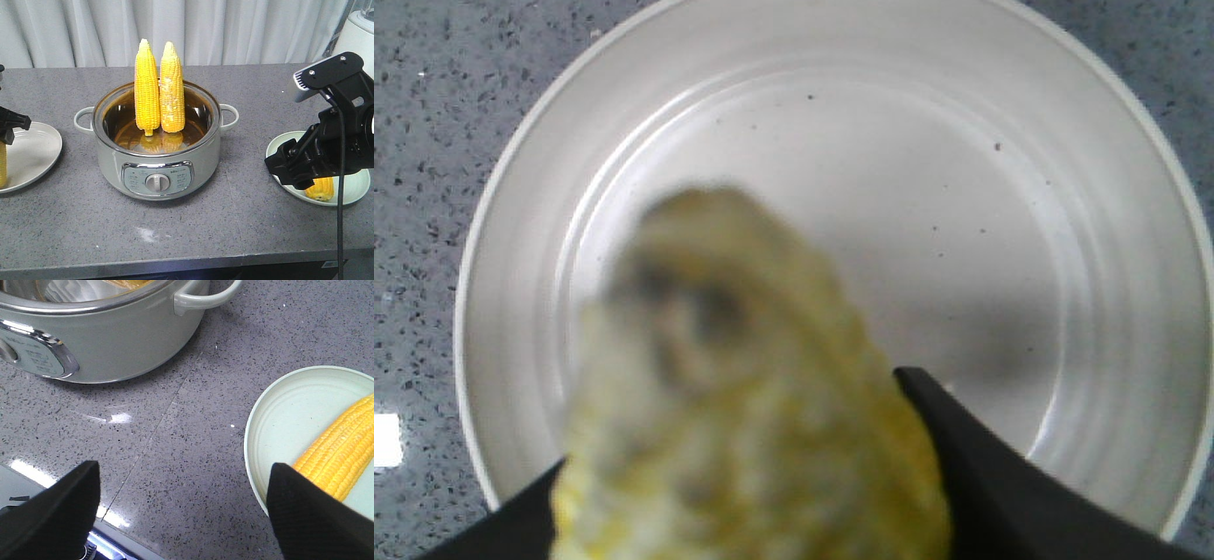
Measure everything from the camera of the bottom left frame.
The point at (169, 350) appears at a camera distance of 290 mm.
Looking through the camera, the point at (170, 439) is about 312 mm away.
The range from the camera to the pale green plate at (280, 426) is 317 mm.
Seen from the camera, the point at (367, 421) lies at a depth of 286 mm.
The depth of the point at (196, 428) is 318 mm.
